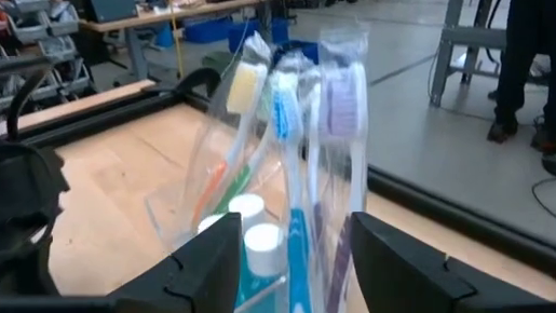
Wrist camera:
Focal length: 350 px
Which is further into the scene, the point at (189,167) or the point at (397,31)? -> The point at (397,31)
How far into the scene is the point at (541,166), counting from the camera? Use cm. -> 189 cm
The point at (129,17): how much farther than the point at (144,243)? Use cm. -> 164 cm
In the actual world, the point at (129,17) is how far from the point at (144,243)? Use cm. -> 200 cm
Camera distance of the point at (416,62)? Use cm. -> 356 cm
